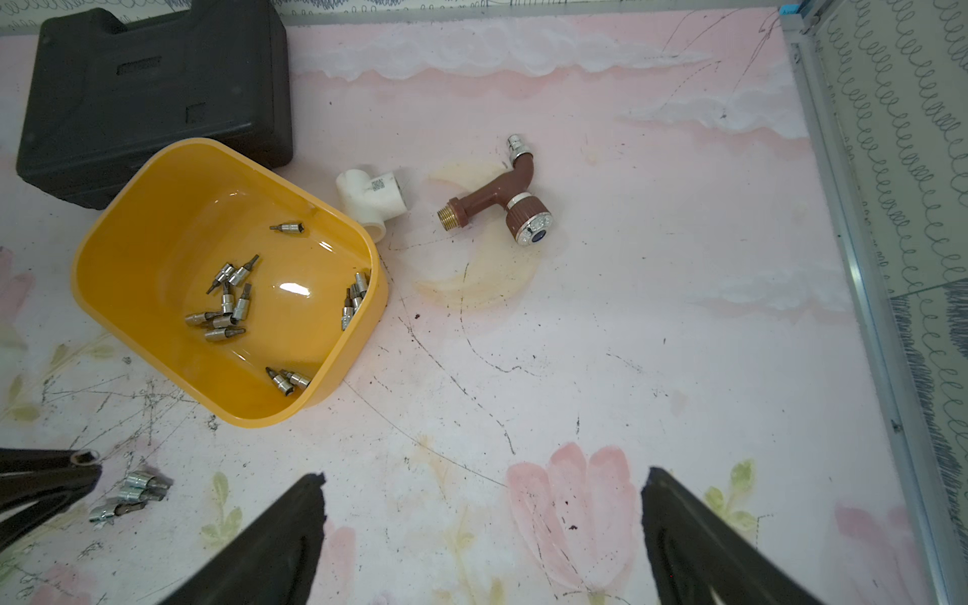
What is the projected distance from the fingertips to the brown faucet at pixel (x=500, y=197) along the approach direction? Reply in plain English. The approach-axis offset between the TCP and the brown faucet at pixel (x=500, y=197) is 26.2 cm.
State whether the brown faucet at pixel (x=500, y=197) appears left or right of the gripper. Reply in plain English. The lateral correction needed for the brown faucet at pixel (x=500, y=197) is to the right.
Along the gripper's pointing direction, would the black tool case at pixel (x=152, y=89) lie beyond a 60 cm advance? No.
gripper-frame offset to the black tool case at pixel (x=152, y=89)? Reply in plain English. Using the gripper's own axes, the move from the fingertips to the black tool case at pixel (x=152, y=89) is 31.3 cm left, 10.7 cm up and 30.2 cm forward.
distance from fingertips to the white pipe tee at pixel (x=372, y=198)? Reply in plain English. The Euclidean distance from the gripper fingertips to the white pipe tee at pixel (x=372, y=198) is 27.2 cm.
